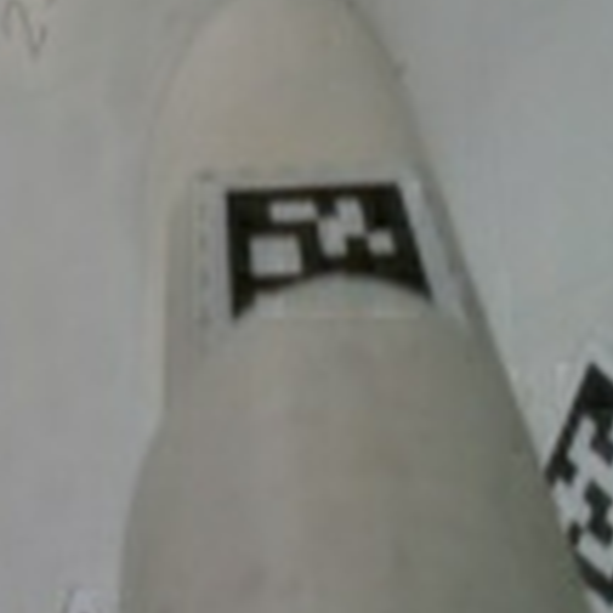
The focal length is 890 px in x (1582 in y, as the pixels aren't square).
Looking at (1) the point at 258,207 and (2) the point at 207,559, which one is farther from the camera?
(1) the point at 258,207

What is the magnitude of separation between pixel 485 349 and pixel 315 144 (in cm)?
3.1

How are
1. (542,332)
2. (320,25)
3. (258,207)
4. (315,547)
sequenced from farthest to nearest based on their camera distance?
1. (542,332)
2. (320,25)
3. (258,207)
4. (315,547)

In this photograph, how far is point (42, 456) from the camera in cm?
14.6

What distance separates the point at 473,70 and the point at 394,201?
43mm

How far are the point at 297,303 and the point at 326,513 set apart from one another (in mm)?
17

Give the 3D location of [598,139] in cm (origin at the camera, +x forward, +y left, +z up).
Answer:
(14.4, -4.5, 1.5)

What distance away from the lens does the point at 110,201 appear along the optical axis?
13.7 centimetres

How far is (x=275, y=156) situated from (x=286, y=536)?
0.048m

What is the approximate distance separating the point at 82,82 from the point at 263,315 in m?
0.063

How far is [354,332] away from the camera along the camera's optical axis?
0.076 m

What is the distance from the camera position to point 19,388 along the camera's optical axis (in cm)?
14.2

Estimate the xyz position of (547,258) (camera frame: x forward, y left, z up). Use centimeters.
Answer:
(14.8, -3.8, 0.4)

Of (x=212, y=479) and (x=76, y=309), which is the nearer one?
(x=212, y=479)

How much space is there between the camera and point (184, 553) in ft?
0.226

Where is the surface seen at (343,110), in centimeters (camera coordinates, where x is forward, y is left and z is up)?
(11.6, -0.5, 1.4)

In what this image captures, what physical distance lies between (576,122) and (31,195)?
84mm

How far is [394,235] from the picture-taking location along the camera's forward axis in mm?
96

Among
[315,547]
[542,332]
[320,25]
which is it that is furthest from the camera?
[542,332]

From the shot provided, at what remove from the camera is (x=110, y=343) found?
143 millimetres

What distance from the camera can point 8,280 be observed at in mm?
137

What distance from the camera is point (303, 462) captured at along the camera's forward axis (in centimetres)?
6.8

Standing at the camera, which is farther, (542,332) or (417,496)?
(542,332)
